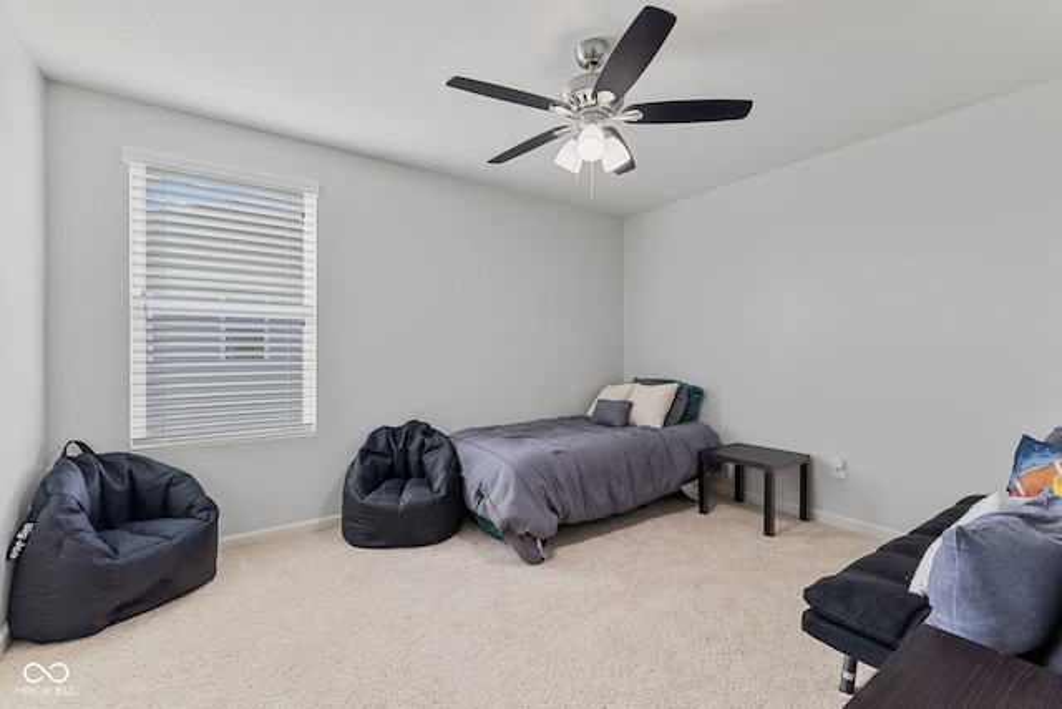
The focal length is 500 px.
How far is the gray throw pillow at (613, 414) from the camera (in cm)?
405.5
